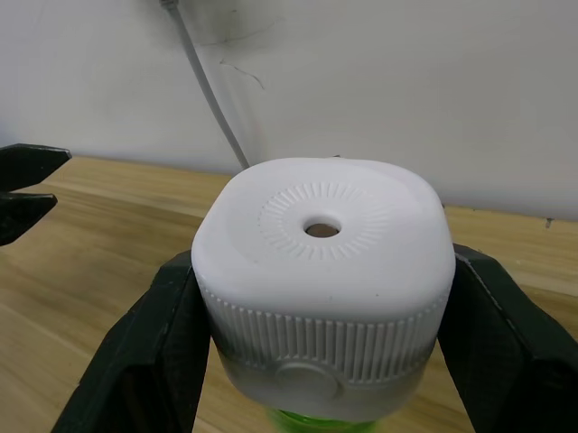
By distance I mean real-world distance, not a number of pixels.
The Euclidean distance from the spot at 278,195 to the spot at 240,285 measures 3.0 centimeters.
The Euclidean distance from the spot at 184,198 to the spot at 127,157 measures 15.4 centimeters.
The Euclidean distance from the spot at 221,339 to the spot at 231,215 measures 2.7 centimeters.
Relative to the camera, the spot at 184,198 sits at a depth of 34.1 centimeters.
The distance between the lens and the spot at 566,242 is 21.7 centimeters.
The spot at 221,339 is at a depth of 7.6 centimeters.
